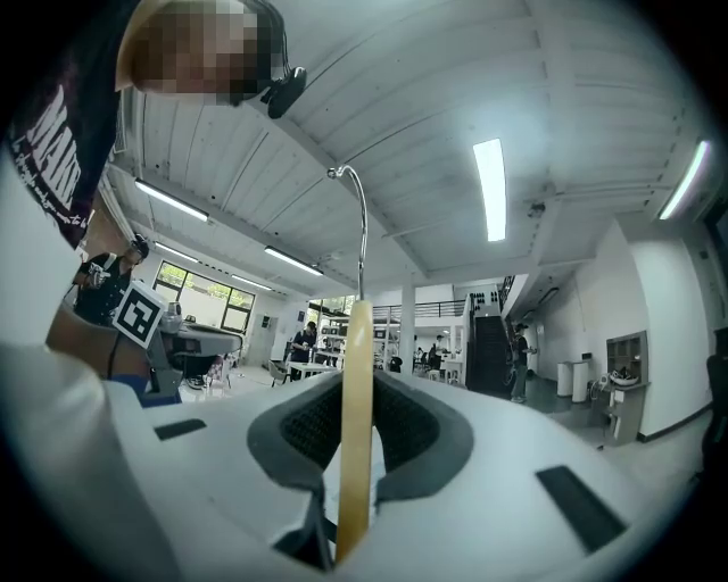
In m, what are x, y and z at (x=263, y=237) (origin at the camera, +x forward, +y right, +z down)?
(2.601, -1.719, -0.874)

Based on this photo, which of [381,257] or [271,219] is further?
[381,257]

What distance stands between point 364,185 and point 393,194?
0.33m

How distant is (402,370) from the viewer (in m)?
2.96

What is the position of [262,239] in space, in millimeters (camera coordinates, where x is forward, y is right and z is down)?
(2586, -1728, -830)

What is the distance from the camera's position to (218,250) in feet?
10.71

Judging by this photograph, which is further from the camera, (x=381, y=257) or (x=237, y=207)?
(x=381, y=257)

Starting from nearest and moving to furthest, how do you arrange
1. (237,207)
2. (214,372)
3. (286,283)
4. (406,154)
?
(406,154) → (237,207) → (214,372) → (286,283)

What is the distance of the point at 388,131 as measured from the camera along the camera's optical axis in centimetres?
108.5

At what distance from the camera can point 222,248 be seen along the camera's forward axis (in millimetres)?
3142

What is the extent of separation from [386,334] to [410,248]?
4.941 ft

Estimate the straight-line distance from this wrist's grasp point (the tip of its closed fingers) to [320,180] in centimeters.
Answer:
198.9

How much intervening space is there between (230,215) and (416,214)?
9.023 feet

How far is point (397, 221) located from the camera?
213.3 centimetres

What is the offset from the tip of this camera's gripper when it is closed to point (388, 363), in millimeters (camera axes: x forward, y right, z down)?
(2865, 438, 1313)

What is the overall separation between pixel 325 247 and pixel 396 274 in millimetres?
1622

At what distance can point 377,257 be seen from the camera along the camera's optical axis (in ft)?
10.08

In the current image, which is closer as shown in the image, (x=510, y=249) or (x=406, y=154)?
(x=406, y=154)

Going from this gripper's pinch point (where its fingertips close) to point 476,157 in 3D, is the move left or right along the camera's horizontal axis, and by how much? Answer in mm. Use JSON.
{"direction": "right", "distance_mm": 739}

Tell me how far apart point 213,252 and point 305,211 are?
9.869 ft

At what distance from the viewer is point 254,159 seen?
4.389 feet

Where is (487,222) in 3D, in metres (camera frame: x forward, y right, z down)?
(1.354, 1.150, -0.623)

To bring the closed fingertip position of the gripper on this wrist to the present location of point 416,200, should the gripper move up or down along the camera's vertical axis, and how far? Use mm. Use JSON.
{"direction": "up", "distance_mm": 1039}

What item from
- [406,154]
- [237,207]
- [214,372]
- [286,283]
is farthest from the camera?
[286,283]

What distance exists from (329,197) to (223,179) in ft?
4.51

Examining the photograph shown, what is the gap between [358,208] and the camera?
198.4 centimetres

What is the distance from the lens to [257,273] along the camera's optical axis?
13.391 feet
